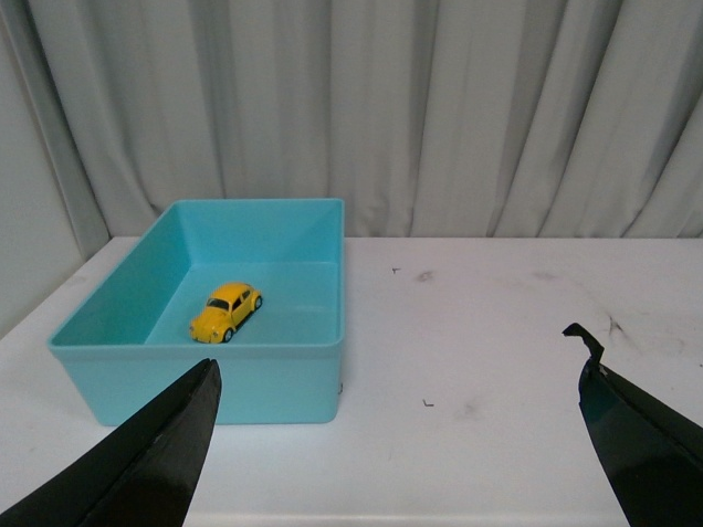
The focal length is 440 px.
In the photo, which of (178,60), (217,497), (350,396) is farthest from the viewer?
(178,60)

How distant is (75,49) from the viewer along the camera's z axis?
53.6cm

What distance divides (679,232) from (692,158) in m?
0.122

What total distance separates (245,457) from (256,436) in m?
0.023

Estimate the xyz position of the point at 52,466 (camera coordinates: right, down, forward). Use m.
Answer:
(-0.251, 0.170, 0.364)

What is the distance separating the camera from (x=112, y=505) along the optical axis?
0.062 meters

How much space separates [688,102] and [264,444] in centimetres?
69.0

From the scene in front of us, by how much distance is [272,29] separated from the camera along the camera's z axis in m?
0.539

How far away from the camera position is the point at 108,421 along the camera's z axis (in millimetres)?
393

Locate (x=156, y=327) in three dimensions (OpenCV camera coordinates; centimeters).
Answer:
(-23.2, 7.6, 52.1)

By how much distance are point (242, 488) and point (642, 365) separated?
434 millimetres

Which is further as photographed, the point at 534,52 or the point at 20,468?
the point at 534,52

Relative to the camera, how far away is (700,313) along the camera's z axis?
0.562 m

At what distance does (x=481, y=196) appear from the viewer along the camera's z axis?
0.647 meters

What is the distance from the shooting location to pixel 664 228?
68.7 cm

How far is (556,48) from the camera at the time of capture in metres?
0.550

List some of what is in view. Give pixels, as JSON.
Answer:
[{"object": "bin", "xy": [274, 385]}]

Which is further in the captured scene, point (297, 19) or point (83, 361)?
point (297, 19)
